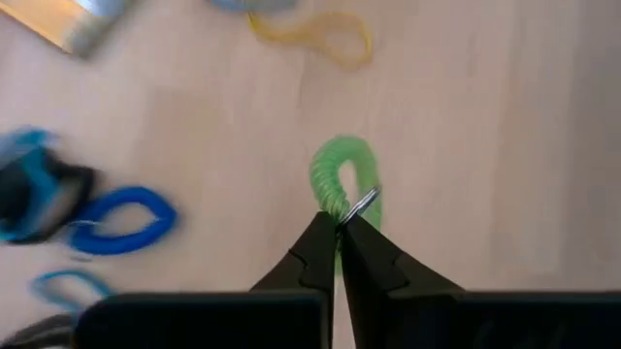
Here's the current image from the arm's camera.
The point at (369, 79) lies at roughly 21.7 cm from the camera.
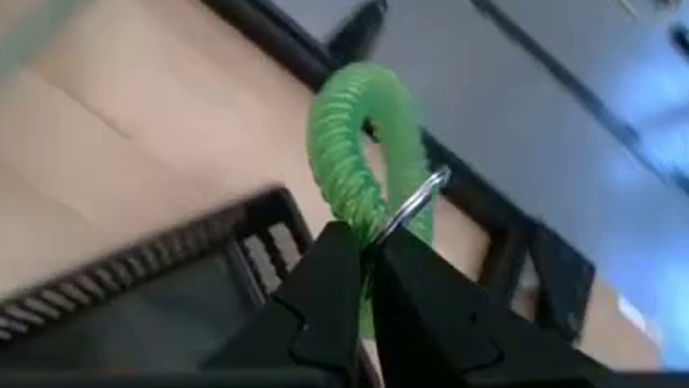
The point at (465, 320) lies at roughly 7.0 cm from the camera.
